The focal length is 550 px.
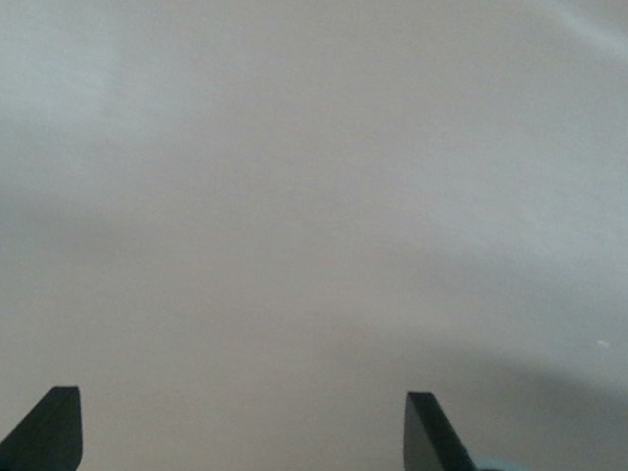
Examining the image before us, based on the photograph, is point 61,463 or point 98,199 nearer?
point 61,463

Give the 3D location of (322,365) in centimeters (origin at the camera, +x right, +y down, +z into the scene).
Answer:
(0.7, 11.6, 49.8)

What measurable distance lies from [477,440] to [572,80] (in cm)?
32.7

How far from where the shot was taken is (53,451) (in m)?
0.130

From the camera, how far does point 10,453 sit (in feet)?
0.373

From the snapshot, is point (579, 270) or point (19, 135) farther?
point (579, 270)

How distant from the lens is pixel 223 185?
47.6cm

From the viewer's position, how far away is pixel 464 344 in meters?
0.500

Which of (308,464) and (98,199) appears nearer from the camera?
(98,199)

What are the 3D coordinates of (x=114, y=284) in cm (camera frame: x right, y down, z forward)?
(-17.9, 4.4, 48.2)

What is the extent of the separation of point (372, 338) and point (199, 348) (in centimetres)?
15.5

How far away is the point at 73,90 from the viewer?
0.461 meters

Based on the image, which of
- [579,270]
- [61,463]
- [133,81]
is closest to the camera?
[61,463]

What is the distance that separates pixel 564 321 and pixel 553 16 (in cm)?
26.4

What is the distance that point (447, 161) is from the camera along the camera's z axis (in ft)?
1.581

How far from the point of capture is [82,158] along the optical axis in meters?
0.468

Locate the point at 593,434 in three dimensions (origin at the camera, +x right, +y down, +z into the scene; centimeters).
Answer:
(24.9, 17.8, 51.3)

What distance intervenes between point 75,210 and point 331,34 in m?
0.271

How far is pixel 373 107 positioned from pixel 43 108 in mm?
288

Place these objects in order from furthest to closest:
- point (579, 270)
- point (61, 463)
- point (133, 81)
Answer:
point (579, 270) → point (133, 81) → point (61, 463)

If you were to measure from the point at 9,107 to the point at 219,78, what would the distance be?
187 mm

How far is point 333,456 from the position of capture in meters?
0.508

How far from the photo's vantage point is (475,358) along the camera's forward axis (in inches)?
19.77
